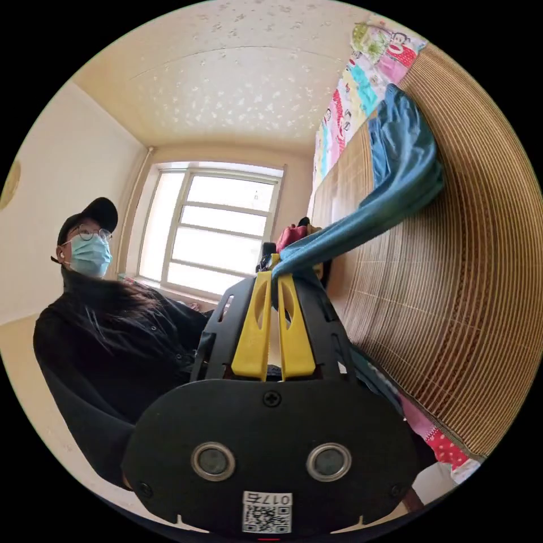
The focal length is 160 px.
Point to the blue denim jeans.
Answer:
(405, 164)

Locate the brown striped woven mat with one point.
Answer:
[458,271]

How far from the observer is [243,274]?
2.293 meters
